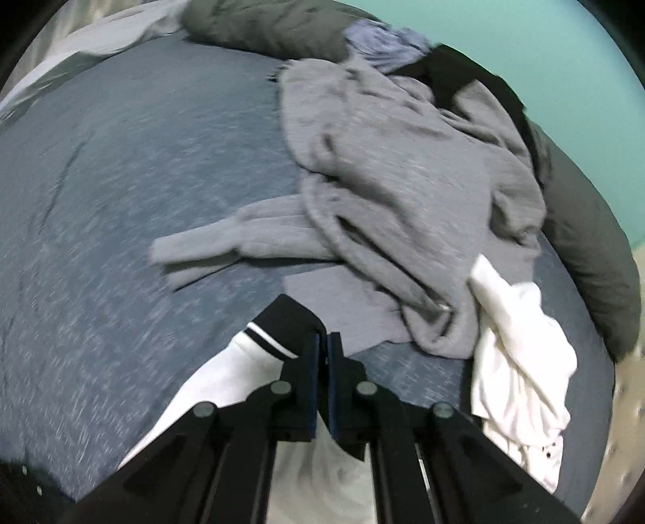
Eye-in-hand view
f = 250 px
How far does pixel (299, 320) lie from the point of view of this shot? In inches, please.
5.3 in or so.

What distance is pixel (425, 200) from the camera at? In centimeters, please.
About 19.7 cm.

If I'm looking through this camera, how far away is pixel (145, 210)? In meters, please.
0.197 m or so.

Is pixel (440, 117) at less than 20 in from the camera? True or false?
True

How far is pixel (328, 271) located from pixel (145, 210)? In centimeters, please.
Roughly 19.5 cm in a straight line.

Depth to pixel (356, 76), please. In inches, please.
Estimated at 11.0 in.

